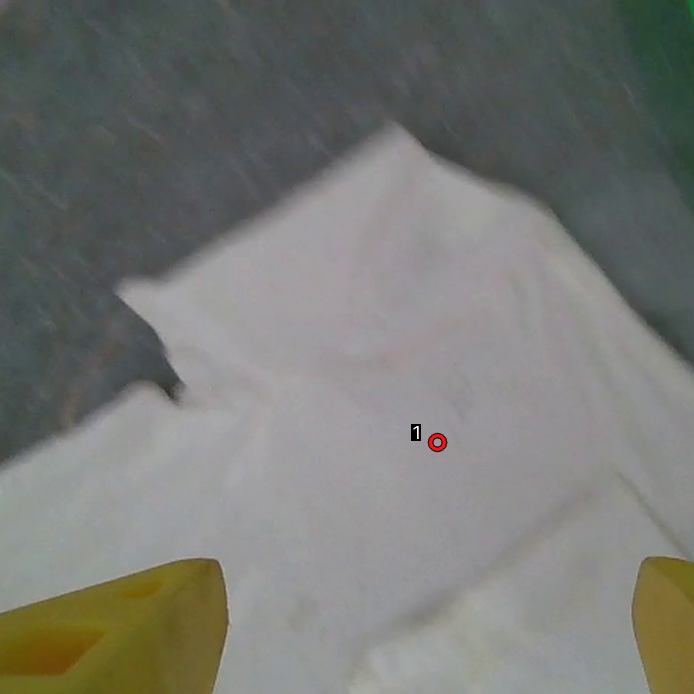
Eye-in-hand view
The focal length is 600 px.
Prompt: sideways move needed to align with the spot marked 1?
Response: 4 mm to the right

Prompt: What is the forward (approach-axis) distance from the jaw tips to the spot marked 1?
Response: 181 mm

